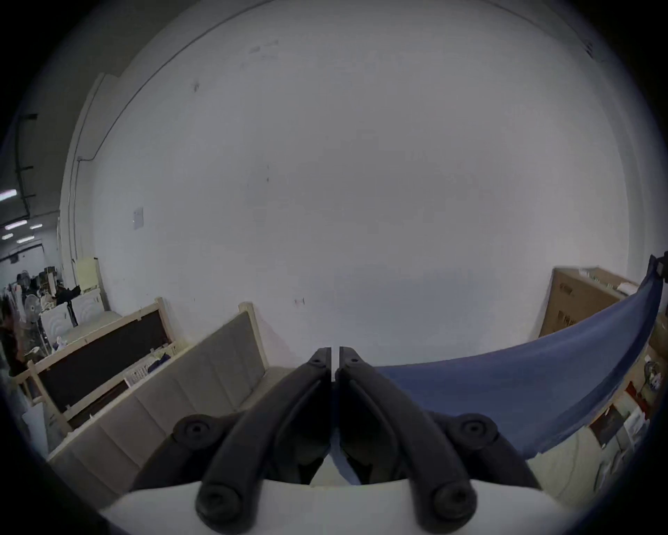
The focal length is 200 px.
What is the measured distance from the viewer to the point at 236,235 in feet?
2.76

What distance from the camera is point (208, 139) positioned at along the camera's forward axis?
2.484 feet

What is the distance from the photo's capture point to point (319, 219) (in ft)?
2.46

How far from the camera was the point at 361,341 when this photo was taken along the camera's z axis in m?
0.83

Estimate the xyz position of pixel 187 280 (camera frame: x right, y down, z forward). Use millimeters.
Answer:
(-882, 75, 977)

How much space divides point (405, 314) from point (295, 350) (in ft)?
1.81

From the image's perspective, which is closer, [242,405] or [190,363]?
[190,363]

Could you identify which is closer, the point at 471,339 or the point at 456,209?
the point at 456,209

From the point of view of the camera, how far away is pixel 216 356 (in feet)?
2.04

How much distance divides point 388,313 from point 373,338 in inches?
5.21

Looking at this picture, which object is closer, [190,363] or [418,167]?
[190,363]

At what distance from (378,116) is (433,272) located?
25.49 inches

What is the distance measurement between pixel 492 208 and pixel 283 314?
3.305ft

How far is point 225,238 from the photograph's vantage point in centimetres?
85.6

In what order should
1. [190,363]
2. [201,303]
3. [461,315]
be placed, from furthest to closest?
[201,303] → [461,315] → [190,363]

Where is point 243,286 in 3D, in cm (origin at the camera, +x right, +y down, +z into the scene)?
(-44.2, 8.9, 89.2)

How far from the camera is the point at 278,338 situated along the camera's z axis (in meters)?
0.92

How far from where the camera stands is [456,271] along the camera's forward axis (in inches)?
27.09

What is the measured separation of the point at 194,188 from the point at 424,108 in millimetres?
1163

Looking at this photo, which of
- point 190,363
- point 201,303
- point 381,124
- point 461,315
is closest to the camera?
point 190,363

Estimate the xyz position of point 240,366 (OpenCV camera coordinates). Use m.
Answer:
(-0.414, 0.433, 0.740)

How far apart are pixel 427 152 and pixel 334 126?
373 mm

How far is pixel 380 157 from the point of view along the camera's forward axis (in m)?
0.65
